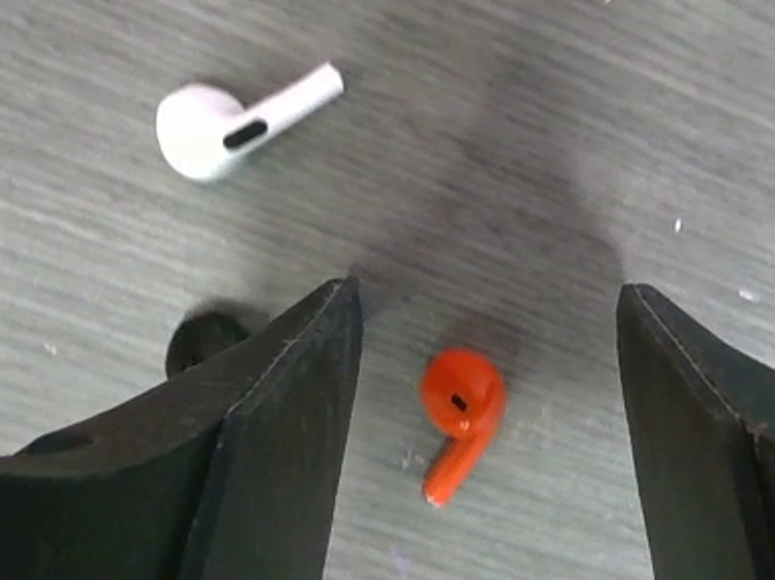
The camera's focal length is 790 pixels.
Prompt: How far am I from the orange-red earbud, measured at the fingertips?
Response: roughly 0.018 m

